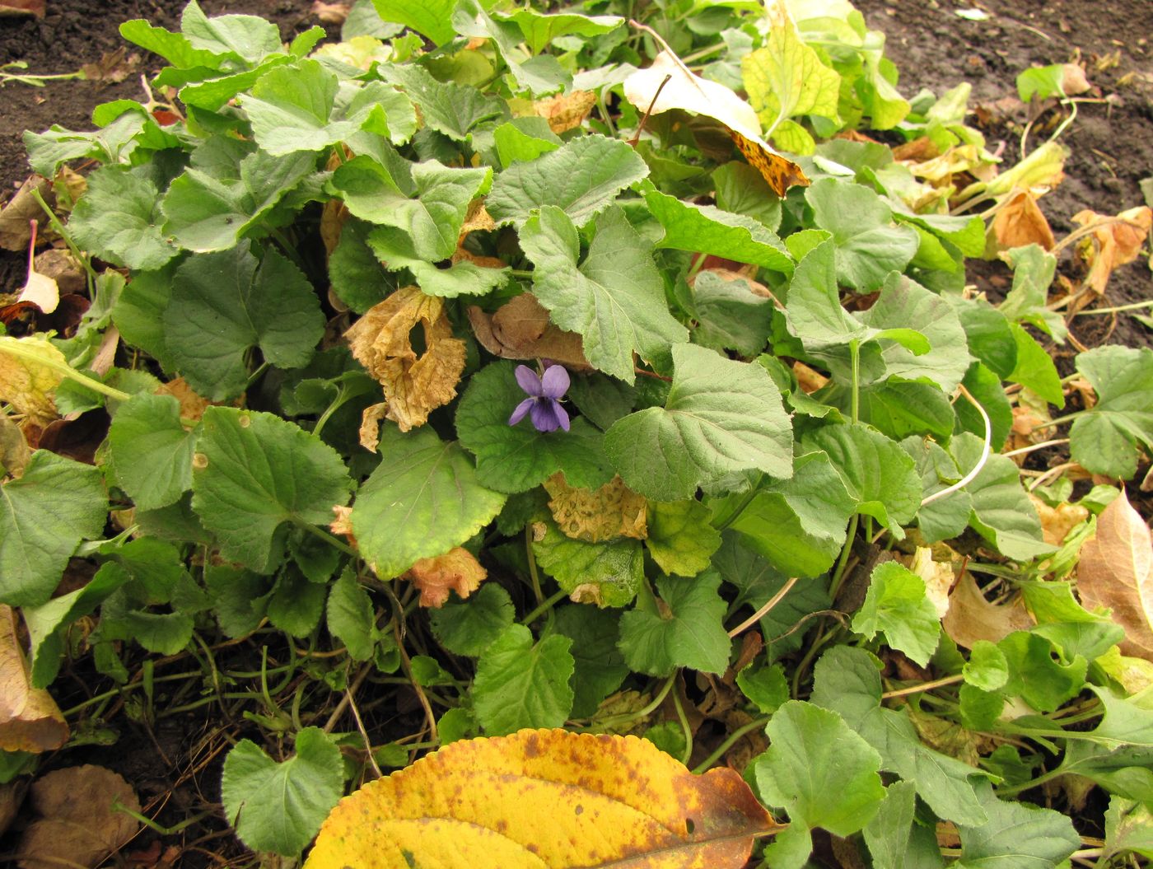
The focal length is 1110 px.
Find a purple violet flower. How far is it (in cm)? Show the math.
Location: (542, 398)
Edge pixels: (543, 430), (545, 369)
Span in the image = √((545 − 543)² + (430 − 369)²) = 61 px
Real span ≈ 1.6 cm
Distance = focal length × real span / span in the image = 1110 × 1.6 / 61 = 29.1 cm
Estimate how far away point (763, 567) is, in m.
0.327
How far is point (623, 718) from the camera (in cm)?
31.1
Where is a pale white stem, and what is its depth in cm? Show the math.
Location: (979, 461)
Edge pixels: (939, 499), (983, 408)
Span in the image = √((983 − 939)² + (499 − 408)²) = 101 px
Real span ≈ 3.0 cm
Distance = focal length × real span / span in the image = 1110 × 3.0 / 101 = 33.0 cm
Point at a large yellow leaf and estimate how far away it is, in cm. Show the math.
Location: (543, 809)
Edge pixels: (329, 816), (758, 805)
Span in the image = √((758 − 329)² + (816 − 805)²) = 429 px
Real span ≈ 10.5 cm
Distance = focal length × real span / span in the image = 1110 × 10.5 / 429 = 27.2 cm
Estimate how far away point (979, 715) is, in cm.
31.0
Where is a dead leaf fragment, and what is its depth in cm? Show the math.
Location: (714, 109)
Edge pixels: (640, 69), (806, 179)
Span in the image = √((806 − 640)² + (179 − 69)²) = 199 px
Real span ≈ 6.4 cm
Distance = focal length × real span / span in the image = 1110 × 6.4 / 199 = 35.7 cm
